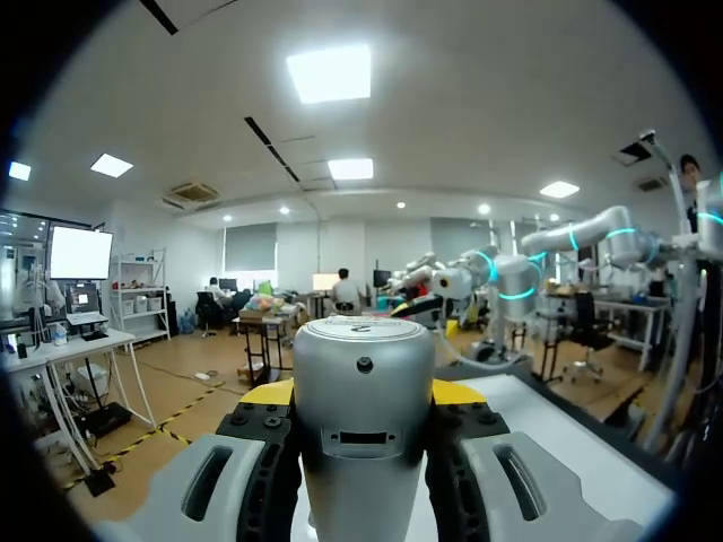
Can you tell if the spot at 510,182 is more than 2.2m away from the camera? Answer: Yes
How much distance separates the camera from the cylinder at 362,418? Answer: Roughly 0.07m
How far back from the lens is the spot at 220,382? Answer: Roughly 2.07m
